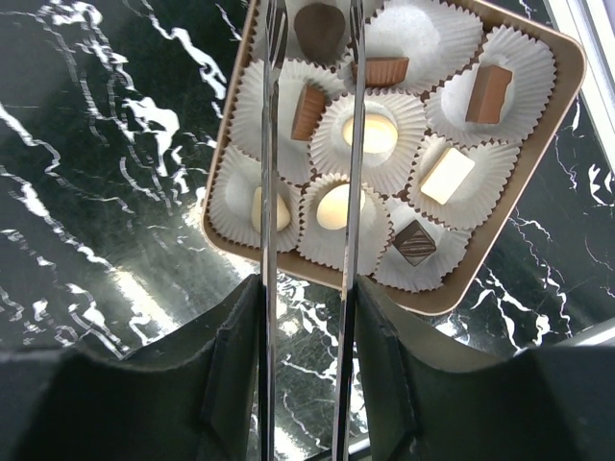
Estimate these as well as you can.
From the viewpoint of someone looking back toward the camera, is the brown box located at x=443, y=300 on their right or left?
Answer: Left.
To shove the brown box located at x=443, y=300 toward the middle of the image, which side of it do you press on, left or right?
Answer: Right.
